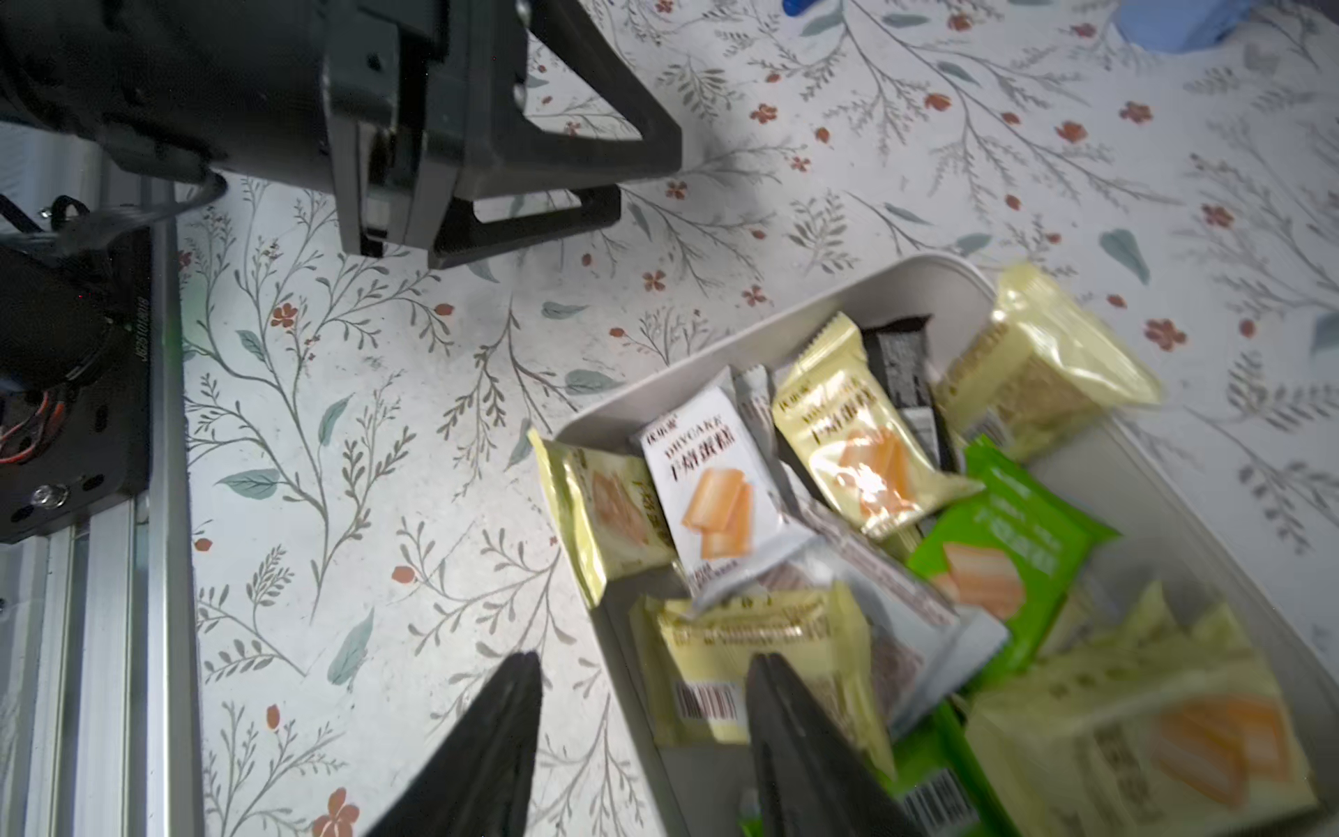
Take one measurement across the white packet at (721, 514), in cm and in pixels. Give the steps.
Actual span: about 7.0 cm
Edges: (668, 413), (754, 578)
Apparent span = sqrt((754 - 668)^2 + (578 - 413)^2) = 186 px
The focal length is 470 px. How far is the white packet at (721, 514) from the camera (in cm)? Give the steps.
Depth = focal length * actual span / apparent span = 470 * 7.0 / 186 = 17.7 cm
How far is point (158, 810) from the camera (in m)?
0.187
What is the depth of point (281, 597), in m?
0.215
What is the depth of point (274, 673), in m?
0.203
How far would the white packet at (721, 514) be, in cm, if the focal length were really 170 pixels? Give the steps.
Depth = focal length * actual span / apparent span = 170 * 7.0 / 186 = 6.4 cm
